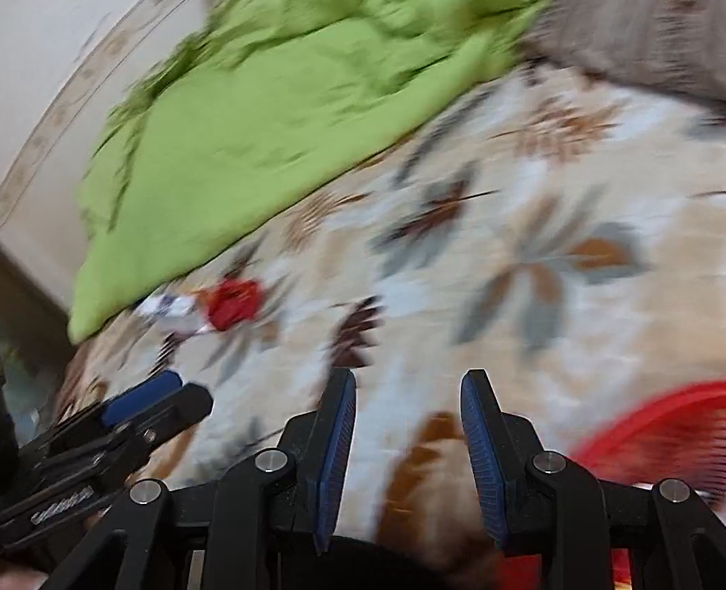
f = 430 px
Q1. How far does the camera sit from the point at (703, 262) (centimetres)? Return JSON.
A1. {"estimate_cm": 20.9}

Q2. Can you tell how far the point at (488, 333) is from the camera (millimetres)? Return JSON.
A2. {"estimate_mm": 288}

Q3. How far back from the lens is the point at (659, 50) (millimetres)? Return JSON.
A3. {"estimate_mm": 299}

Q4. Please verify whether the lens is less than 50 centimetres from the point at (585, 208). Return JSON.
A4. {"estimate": true}

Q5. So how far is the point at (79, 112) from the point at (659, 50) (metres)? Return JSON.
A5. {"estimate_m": 1.333}

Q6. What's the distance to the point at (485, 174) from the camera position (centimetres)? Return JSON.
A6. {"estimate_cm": 43.1}

